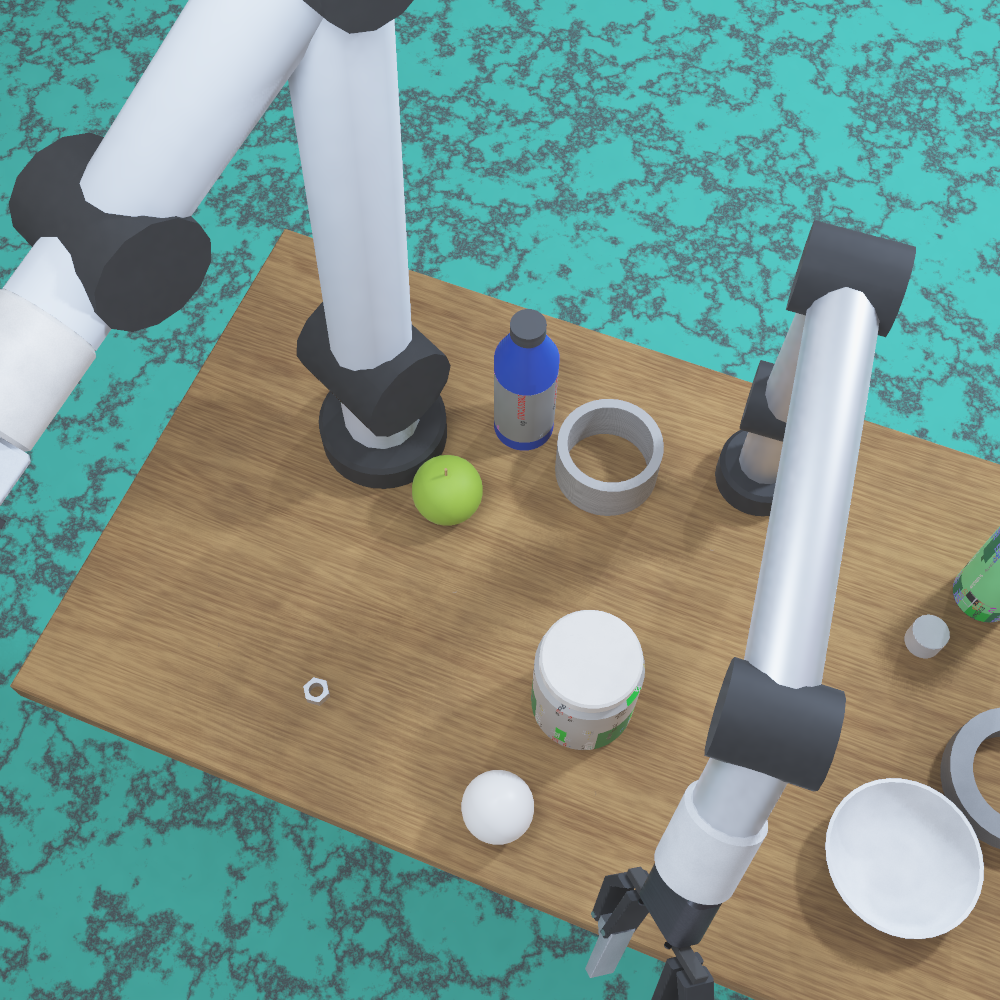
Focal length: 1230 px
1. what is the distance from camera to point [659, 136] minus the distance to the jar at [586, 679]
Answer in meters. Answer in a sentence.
Depth-wise, point [659, 136] exceeds the jar at [586, 679] by 1.62 metres.
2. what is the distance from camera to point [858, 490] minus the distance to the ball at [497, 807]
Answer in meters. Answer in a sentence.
Depth-wise, point [858, 490] exceeds the ball at [497, 807] by 0.19 metres.
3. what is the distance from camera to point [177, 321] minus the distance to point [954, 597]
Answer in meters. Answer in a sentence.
Depth-wise, point [177, 321] exceeds point [954, 597] by 1.26 metres.
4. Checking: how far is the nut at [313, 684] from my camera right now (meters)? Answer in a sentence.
The image puts the nut at [313, 684] at a depth of 1.02 metres.
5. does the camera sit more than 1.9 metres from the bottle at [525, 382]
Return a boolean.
False
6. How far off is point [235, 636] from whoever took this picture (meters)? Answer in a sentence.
The z-distance from the camera to point [235, 636] is 1.05 metres.
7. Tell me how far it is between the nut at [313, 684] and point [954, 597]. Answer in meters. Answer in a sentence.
The real-world distance between the nut at [313, 684] and point [954, 597] is approximately 0.55 metres.
